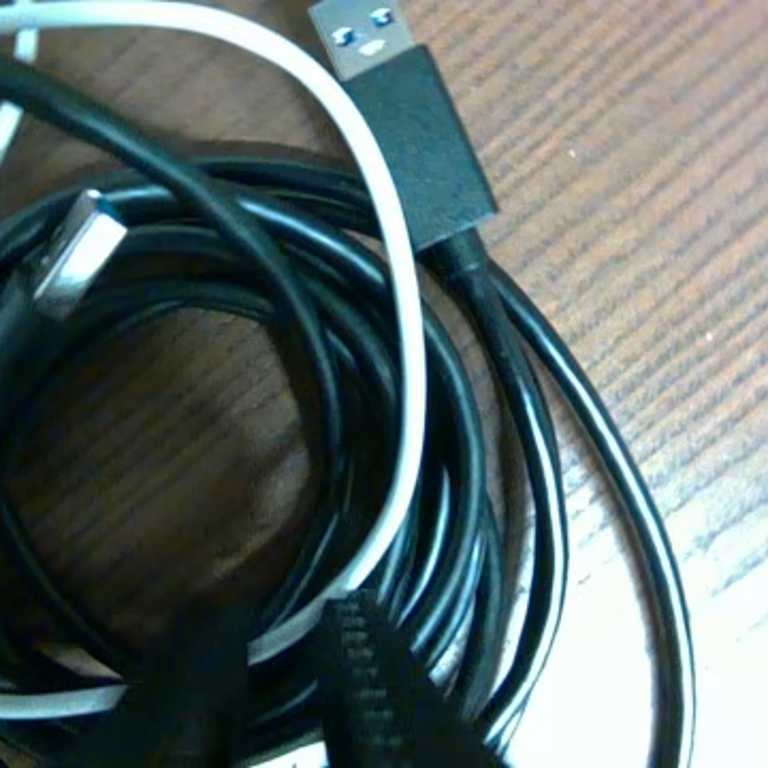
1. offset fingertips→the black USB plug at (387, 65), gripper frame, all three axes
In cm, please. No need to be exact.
Right by 2 centimeters, up by 7 centimeters, forward by 4 centimeters
